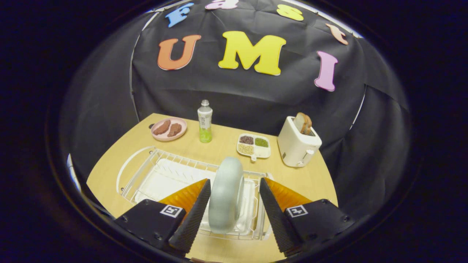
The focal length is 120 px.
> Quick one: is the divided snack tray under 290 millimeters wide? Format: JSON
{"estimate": true}
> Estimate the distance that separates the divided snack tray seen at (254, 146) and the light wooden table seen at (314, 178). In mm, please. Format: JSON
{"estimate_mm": 367}
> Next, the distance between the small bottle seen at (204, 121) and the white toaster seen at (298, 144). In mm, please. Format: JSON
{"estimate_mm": 397}
